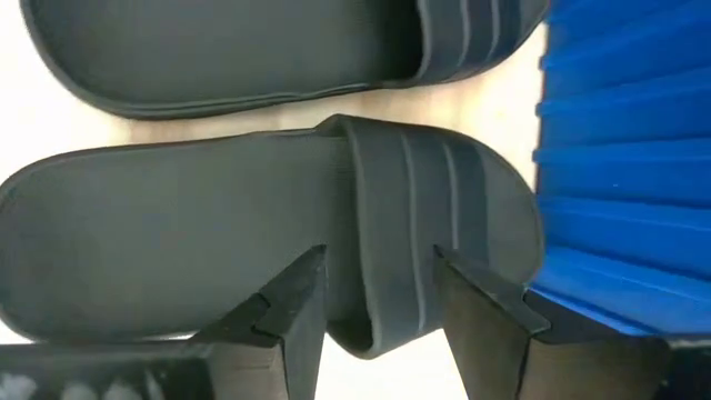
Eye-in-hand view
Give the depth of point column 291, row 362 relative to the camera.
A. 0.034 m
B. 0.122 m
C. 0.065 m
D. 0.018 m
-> C. 0.065 m
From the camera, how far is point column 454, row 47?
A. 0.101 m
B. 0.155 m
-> B. 0.155 m
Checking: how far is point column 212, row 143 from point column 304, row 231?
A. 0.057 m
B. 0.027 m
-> A. 0.057 m
